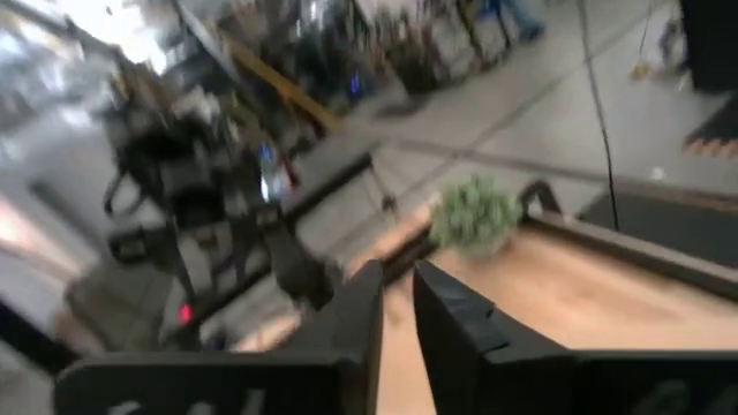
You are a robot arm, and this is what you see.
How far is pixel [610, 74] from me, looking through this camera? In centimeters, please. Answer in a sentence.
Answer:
In camera coordinates, pixel [610, 74] has a depth of 295.9 cm.
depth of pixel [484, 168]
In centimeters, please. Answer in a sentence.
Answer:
Pixel [484, 168] is at a depth of 283.9 cm.
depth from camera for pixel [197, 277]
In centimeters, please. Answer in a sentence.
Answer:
Relative to the camera, pixel [197, 277] sits at a depth of 113.7 cm.
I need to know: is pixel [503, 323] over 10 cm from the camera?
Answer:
no
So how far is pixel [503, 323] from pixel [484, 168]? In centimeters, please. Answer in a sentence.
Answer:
From pixel [503, 323] to pixel [484, 168] it is 292.6 cm.
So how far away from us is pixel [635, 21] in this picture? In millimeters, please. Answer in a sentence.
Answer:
The z-distance from the camera to pixel [635, 21] is 3401 mm.
